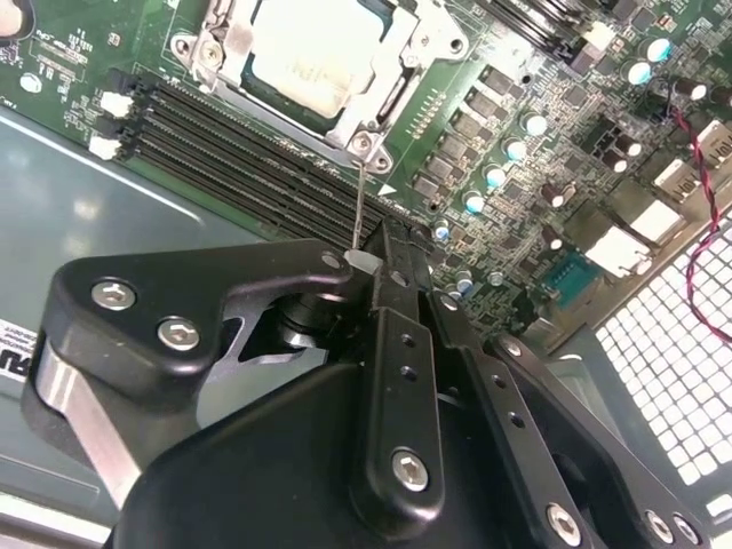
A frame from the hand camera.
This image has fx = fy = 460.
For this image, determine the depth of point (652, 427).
~159 mm.
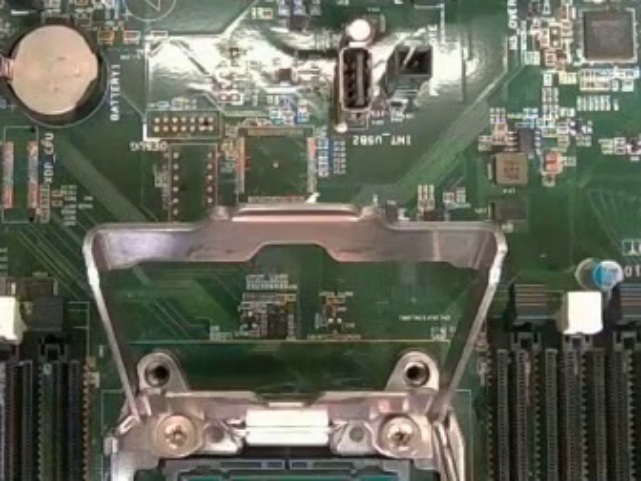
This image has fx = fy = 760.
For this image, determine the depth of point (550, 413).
~163 mm.
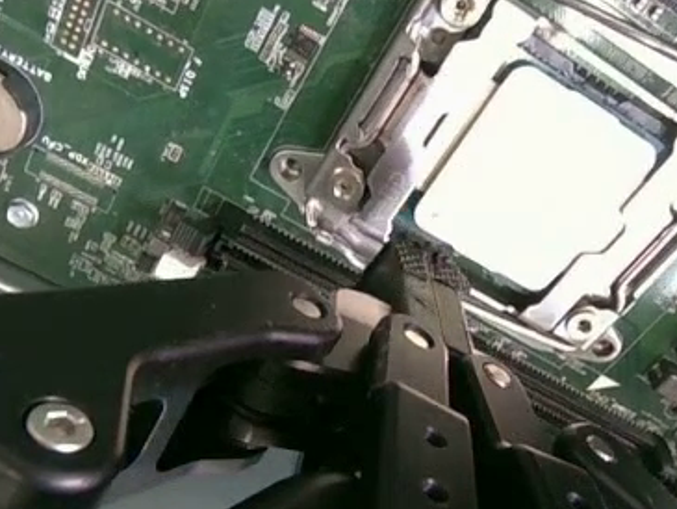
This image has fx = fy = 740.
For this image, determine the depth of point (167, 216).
~179 mm.
